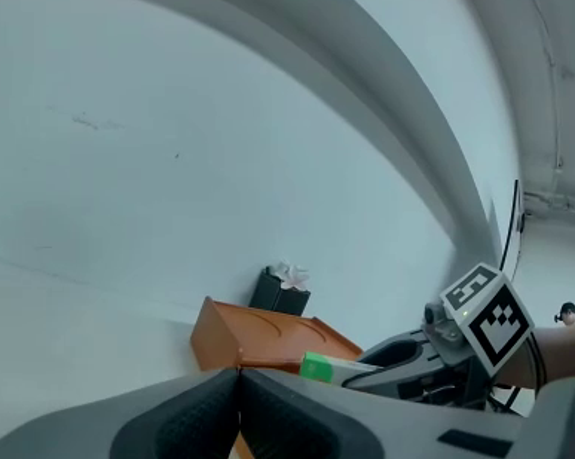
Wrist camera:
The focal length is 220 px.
### Is the spot at pixel 392,382 more remote from the camera than the spot at pixel 213,235? Return a boolean.
False

### Is the spot at pixel 187,143 more remote from the camera than the spot at pixel 89,352? Return a boolean.
True

### Is the spot at pixel 225,101 more remote from the camera than the spot at pixel 128,220? Return a boolean.
True

### Give the depth of the spot at pixel 103,360 relative to the camera.
Roughly 7.5 inches

### Give an estimate of the distance between the spot at pixel 225,101 and the spot at pixel 103,360.
Roughly 20.7 inches

### Give the 3D distance separating the spot at pixel 187,143 and the spot at pixel 392,382.
Roughly 19.6 inches

